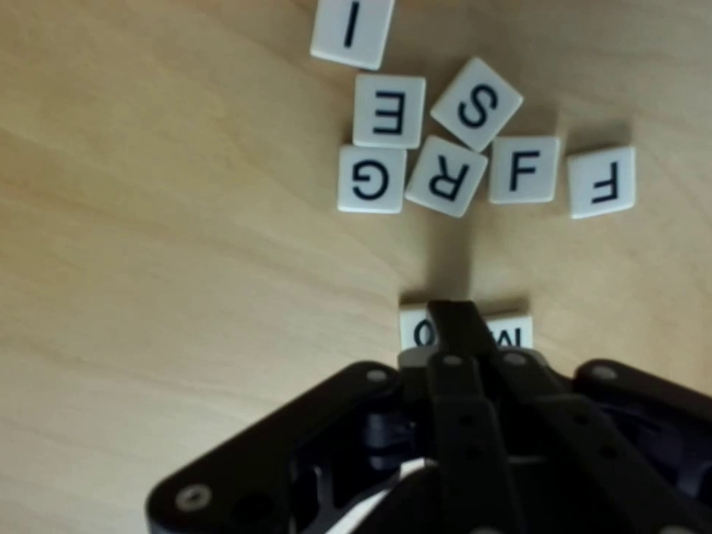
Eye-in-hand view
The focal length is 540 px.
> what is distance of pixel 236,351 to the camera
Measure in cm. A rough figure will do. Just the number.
17
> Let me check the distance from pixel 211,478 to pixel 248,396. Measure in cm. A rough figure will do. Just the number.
9
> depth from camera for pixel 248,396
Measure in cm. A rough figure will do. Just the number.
18
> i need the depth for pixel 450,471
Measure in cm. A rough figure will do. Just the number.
8
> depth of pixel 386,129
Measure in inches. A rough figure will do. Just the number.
6
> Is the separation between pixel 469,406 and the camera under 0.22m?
Yes.
